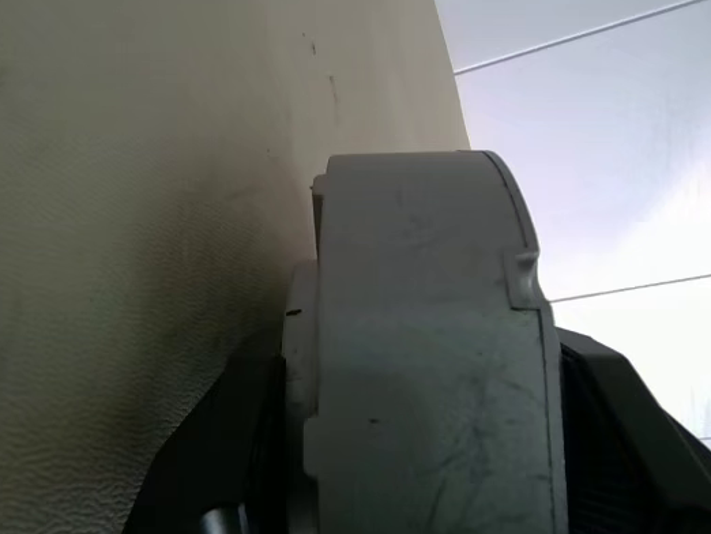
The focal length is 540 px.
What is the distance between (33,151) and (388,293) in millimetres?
55

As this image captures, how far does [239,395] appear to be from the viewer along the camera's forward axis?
0.071 m

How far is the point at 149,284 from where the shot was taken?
0.088 m

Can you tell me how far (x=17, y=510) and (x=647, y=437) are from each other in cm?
7.7

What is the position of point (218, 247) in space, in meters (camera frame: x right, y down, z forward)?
(-0.028, -0.004, 0.109)

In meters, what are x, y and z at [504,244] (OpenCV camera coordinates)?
(0.020, -0.003, 0.074)

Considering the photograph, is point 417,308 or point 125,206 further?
point 125,206

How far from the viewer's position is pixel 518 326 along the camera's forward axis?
0.219ft

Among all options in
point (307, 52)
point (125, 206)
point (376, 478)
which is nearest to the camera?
point (376, 478)

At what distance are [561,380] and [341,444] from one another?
3.5cm

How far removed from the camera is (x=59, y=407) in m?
0.070

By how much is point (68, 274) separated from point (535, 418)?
66 mm

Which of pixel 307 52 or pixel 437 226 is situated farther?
pixel 307 52

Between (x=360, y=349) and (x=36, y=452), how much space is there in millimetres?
44

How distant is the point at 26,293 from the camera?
70 mm

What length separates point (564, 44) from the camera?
617mm

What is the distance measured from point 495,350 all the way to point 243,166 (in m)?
0.082

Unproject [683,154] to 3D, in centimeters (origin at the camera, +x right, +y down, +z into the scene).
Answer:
(41.3, -14.2, 67.5)

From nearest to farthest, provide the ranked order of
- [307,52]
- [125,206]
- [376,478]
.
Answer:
[376,478] < [125,206] < [307,52]

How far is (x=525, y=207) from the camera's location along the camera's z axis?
0.078m

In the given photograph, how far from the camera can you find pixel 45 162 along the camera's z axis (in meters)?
0.078

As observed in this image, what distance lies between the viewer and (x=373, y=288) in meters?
0.070

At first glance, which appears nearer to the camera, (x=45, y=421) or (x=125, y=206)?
(x=45, y=421)
